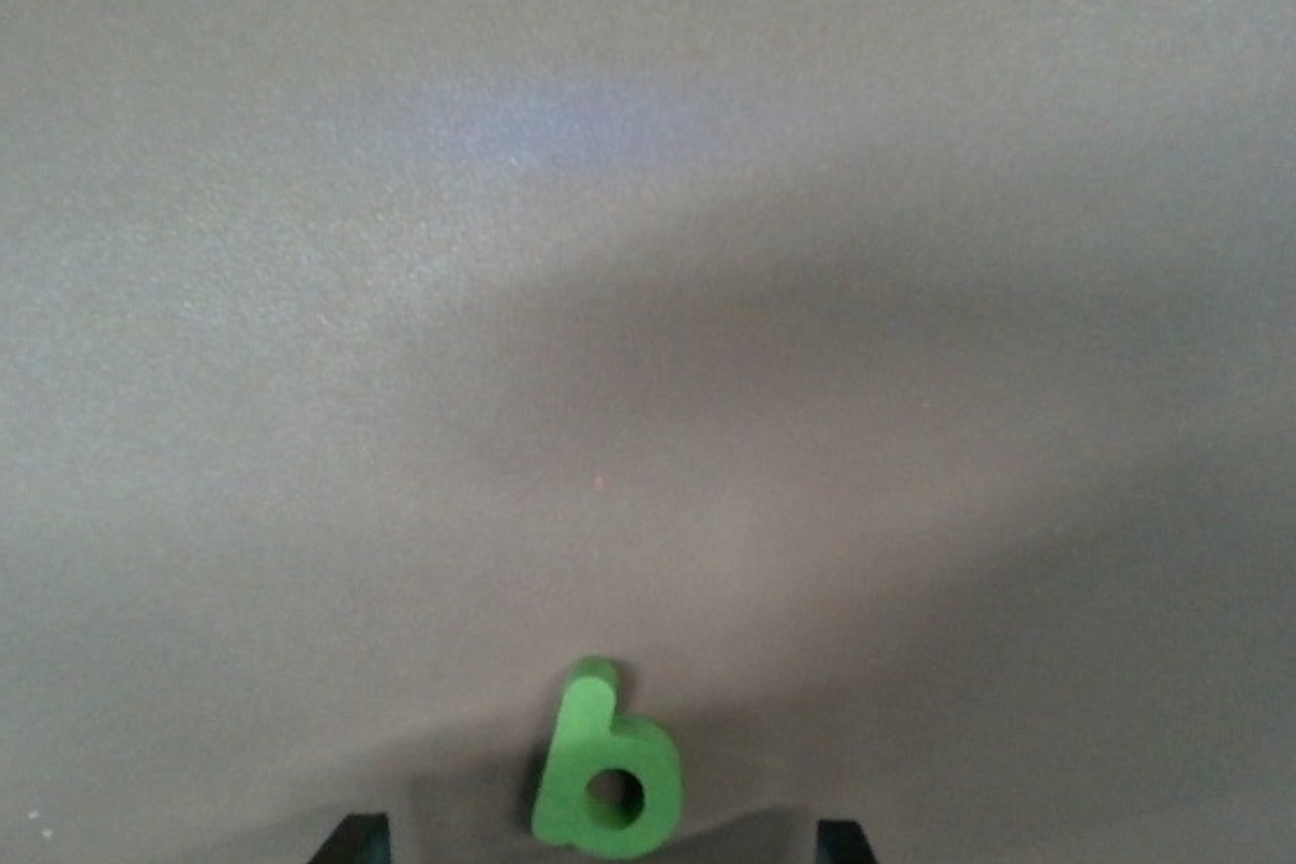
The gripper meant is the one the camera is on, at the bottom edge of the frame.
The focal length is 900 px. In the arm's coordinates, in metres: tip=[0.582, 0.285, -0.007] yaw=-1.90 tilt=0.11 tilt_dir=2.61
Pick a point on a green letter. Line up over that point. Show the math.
Green letter: pixel (606, 768)
Going straight down, the gripper lands at: (609, 853)
Gap right in the image ≈ 0.001 m
Gap up in the image ≈ 0.022 m
Image right, in the arm's axes = (cos(yaw), sin(yaw)) = (cos(-1.90), sin(-1.90)) = (-0.323, -0.946)
Image up, in the arm's axes = (-sin(yaw), cos(yaw)) = (0.946, -0.323)
Move = gap right · image right + gap up · image up = 0.001 · (-0.323, -0.946) + 0.022 · (0.946, -0.323) = (0.020, -0.008) m
Target = tip + move = (0.582, 0.285) + (0.020, -0.008) = (0.602, 0.277) m
Length of the move = √(0.020² + (-0.008)²) = 0.022 m
Lined up to begin with (within 0.02 m)? 0.022 ≥ 0.02, so no
